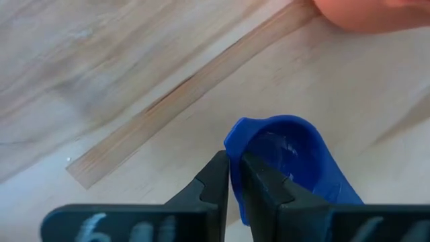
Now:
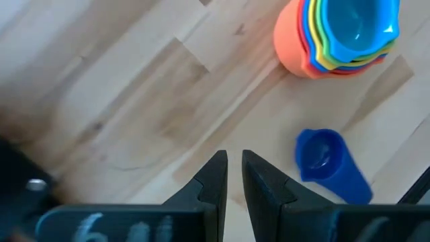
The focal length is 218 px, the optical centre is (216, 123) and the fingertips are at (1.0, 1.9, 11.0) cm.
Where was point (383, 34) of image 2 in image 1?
out of view
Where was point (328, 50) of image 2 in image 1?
out of view
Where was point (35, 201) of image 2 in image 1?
out of view
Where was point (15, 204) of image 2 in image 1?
out of view
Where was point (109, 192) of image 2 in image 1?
out of view
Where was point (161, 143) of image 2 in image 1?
[49, 107]
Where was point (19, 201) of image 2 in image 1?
out of view
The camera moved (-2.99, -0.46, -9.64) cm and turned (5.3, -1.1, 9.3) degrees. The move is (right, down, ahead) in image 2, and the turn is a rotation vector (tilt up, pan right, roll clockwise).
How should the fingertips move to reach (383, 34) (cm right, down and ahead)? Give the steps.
In image 1: out of view, so can't triangulate
Depth: about 16.4 cm
Right of the camera = (x - centre x) * depth / focal length = (383 - 216) * 16.4 / 218 = 12.6 cm
Down from the camera = (y - centre y) * depth / focal length = (34 - 123) * 16.4 / 218 = -6.7 cm
From the fingertips = (right, down, depth) - fingertips = (12.6, -6.7, 16.4) - (1.0, 1.9, 11.0) = (11.6, -8.6, 5.4) cm
Would the fingertips close on that exact spot? no
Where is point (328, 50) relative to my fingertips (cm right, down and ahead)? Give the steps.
In image 1: out of view, so can't triangulate
Depth: about 15.5 cm
Right of the camera = (x - centre x) * depth / focal length = (328 - 216) * 15.5 / 218 = 8.0 cm
Down from the camera = (y - centre y) * depth / focal length = (50 - 123) * 15.5 / 218 = -5.2 cm
From the fingertips = (right, down, depth) - fingertips = (8.0, -5.2, 15.5) - (1.0, 1.9, 11.0) = (7.0, -7.1, 4.5) cm
Would the fingertips close on that exact spot? no
